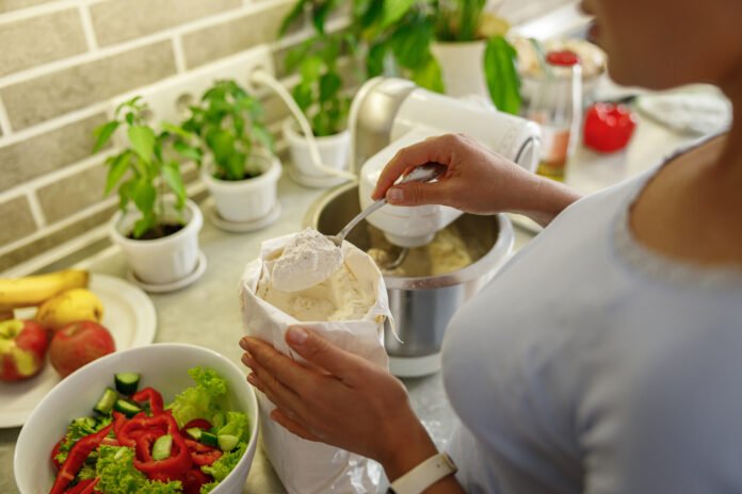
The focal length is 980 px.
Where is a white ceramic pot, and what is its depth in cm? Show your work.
Pixel: (160, 250)
Edge pixels: (116, 244), (197, 245)
Size in pixels = sqrt((197 - 116)**2 + (245 - 244)**2) = 81 px
Real size ~ 9.8 cm
Distance from the camera = focal length * real size / size in pixels = 980 * 9.8 / 81 = 118.6 cm
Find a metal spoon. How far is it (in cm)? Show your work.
Pixel: (410, 177)
Edge pixels: (331, 240), (439, 163)
Size in pixels = sqrt((439 - 331)**2 + (240 - 163)**2) = 133 px
Real size ~ 13.6 cm
Distance from the camera = focal length * real size / size in pixels = 980 * 13.6 / 133 = 100.2 cm
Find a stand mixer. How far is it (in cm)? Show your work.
Pixel: (415, 227)
Edge pixels: (419, 88), (423, 374)
Size in pixels = sqrt((423 - 419)**2 + (374 - 88)**2) = 286 px
Real size ~ 32.0 cm
Distance from the camera = focal length * real size / size in pixels = 980 * 32.0 / 286 = 109.7 cm
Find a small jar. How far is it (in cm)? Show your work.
Pixel: (558, 111)
Edge pixels: (553, 178), (562, 51)
Size in pixels = sqrt((562 - 553)**2 + (178 - 51)**2) = 127 px
Real size ~ 18.4 cm
Distance from the camera = focal length * real size / size in pixels = 980 * 18.4 / 127 = 142.0 cm
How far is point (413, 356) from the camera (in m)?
1.086
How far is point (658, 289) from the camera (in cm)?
72.2
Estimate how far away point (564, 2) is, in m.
1.933
